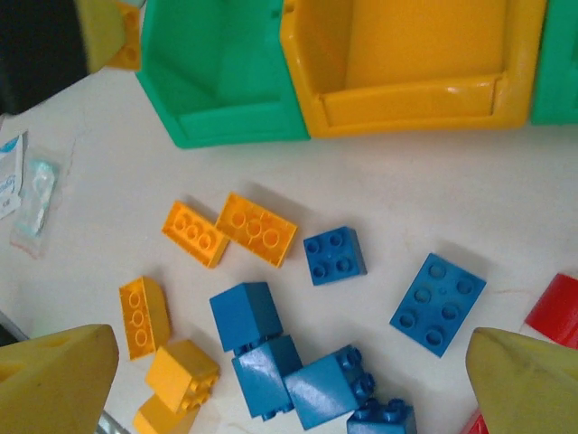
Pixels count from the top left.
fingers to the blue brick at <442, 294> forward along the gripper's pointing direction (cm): 8.6
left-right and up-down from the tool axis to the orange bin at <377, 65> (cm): right: 6.0, up: 5.6
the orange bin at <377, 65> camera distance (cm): 24.6
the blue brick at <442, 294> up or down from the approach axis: down
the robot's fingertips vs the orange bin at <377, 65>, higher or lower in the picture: lower
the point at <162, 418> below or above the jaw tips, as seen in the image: below
